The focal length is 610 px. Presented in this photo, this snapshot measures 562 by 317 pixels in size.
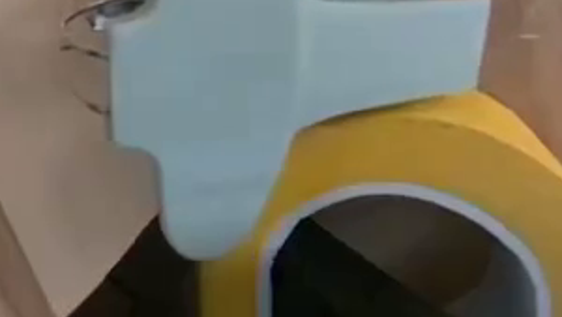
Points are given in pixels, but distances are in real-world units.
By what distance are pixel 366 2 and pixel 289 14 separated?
1.1 centimetres

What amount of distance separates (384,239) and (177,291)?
41 mm

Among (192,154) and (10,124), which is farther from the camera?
(10,124)

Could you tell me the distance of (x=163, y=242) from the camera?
8.2 centimetres

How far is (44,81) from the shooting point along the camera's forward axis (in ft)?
0.359

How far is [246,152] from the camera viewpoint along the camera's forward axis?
2.83 inches

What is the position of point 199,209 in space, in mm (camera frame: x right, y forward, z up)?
(-10, 73, -6)

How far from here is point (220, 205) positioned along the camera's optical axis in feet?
0.241

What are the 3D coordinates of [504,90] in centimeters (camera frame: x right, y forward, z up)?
(3.5, 10.4, 1.1)

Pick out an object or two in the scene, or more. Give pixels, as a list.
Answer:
- yellow tape (446, 212)

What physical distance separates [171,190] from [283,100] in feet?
0.055

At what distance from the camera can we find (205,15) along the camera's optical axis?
0.065 metres

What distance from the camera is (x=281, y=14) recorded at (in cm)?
6.7

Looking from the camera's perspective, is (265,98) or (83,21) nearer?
(265,98)

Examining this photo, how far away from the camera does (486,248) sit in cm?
10.0

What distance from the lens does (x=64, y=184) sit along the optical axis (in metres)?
0.118

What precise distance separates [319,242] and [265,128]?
0.073 ft

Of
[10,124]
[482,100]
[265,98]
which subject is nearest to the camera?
[265,98]
